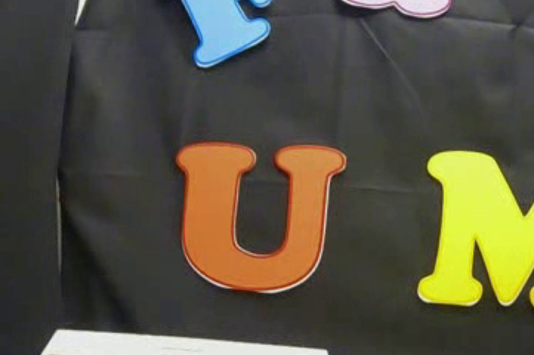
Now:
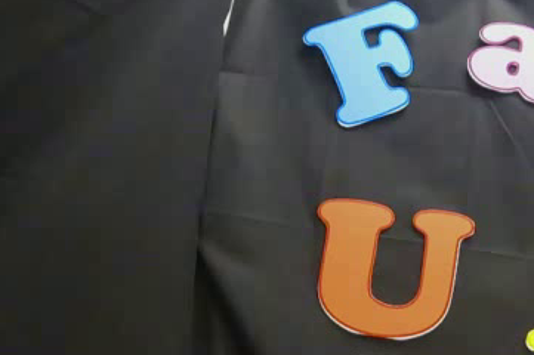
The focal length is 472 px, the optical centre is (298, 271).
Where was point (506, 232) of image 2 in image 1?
[386, 164]
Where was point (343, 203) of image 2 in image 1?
[202, 148]
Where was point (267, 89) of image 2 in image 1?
[125, 42]
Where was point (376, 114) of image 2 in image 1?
[234, 50]
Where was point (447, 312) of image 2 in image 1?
[320, 260]
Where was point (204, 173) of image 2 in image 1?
[66, 136]
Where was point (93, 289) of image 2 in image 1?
out of view
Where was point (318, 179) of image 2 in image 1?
[177, 126]
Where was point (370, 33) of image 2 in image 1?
out of view
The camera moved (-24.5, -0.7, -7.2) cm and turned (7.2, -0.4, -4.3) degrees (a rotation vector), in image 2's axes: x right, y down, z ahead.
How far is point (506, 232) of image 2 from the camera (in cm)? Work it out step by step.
Match in image 1: (386, 164)
Lens distortion: too large to triangulate
Depth ≈ 86.1 cm
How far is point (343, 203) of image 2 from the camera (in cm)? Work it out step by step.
Match in image 1: (202, 148)
Lens distortion: too large to triangulate
Depth ≈ 92.9 cm
